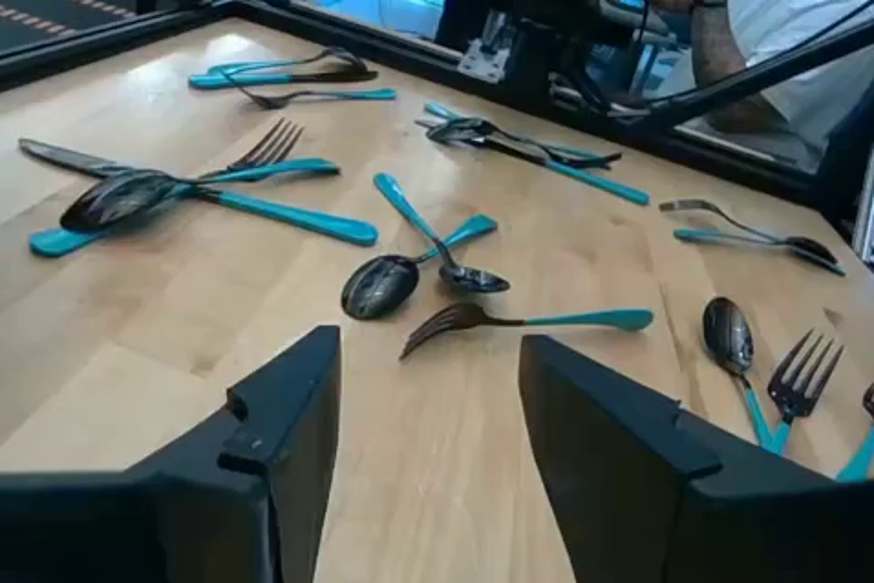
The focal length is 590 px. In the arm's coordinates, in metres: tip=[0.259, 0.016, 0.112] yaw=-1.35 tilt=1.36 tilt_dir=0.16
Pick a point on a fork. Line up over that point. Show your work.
Fork: at (792, 392)
Spot straight below the gripper: below the picture
Offset right in the picture ≈ 0.268 m
Offset up in the picture ≈ 0.170 m
Picture right, in the arm's axes = (cos(yaw), sin(yaw)) = (cos(-1.35), sin(-1.35)) = (0.219, -0.976)
Picture up, in the arm's axes = (-sin(yaw), cos(yaw)) = (0.976, 0.219)
Move = offset right · picture right + offset up · picture up = 0.268 · (0.219, -0.976) + 0.170 · (0.976, 0.219) = (0.225, -0.224) m
Target = tip + move = (0.259, 0.016) + (0.225, -0.224) = (0.484, -0.208) m
Length of the move = √(0.225² + (-0.224)²) = 0.317 m
Lined up before the move (within 0.02 m)? 0.317 ≥ 0.02, so no
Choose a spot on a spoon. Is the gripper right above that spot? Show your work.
Spoon: at (383, 282)
Spot straight below the gripper: below the picture
Offset right in the picture ≈ 0.016 m
Offset up in the picture ≈ 0.188 m
Picture right, in the arm's axes = (cos(yaw), sin(yaw)) = (cos(-1.35), sin(-1.35)) = (0.219, -0.976)
Picture up, in the arm's axes = (-sin(yaw), cos(yaw)) = (0.976, 0.219)
Move = offset right · picture right + offset up · picture up = 0.016 · (0.219, -0.976) + 0.188 · (0.976, 0.219) = (0.187, 0.026) m
Target = tip + move = (0.259, 0.016) + (0.187, 0.026) = (0.446, 0.042) m
Length of the move = √(0.187² + 0.026²) = 0.189 m
Lined up (within 0.02 m)? 0.189 ≥ 0.02, so no
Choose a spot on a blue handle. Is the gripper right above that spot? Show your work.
Blue handle: at (865, 455)
Spot straight below the gripper: below the picture
Offset right in the picture ≈ 0.290 m
Offset up in the picture ≈ 0.132 m
Picture right, in the arm's axes = (cos(yaw), sin(yaw)) = (cos(-1.35), sin(-1.35)) = (0.219, -0.976)
Picture up, in the arm's axes = (-sin(yaw), cos(yaw)) = (0.976, 0.219)
Move = offset right · picture right + offset up · picture up = 0.290 · (0.219, -0.976) + 0.132 · (0.976, 0.219) = (0.192, -0.254) m
Target = tip + move = (0.259, 0.016) + (0.192, -0.254) = (0.451, -0.238) m
Length of the move = √(0.192² + (-0.254)²) = 0.318 m
Lined up (within 0.02 m)? 0.318 ≥ 0.02, so no
